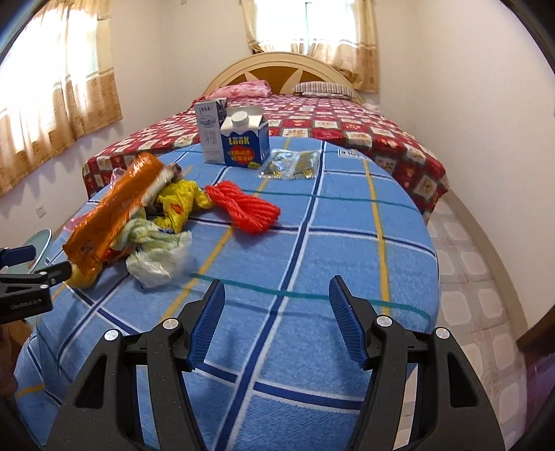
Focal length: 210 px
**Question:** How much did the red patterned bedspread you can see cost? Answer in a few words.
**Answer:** Can't tell from the photo.

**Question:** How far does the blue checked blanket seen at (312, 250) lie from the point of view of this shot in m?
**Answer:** roughly 0.20 metres

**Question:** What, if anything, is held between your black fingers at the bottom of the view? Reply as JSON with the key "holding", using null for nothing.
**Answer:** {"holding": null}

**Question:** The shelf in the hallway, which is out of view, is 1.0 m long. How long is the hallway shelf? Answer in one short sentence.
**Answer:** The hallway shelf is 1.0 m long.

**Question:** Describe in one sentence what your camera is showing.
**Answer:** A bedroom with a blue checked cover in front, scattered with crumpled red, yellow and whitish items and some boxes, and a red patterned bedspread and curtained windows behind.

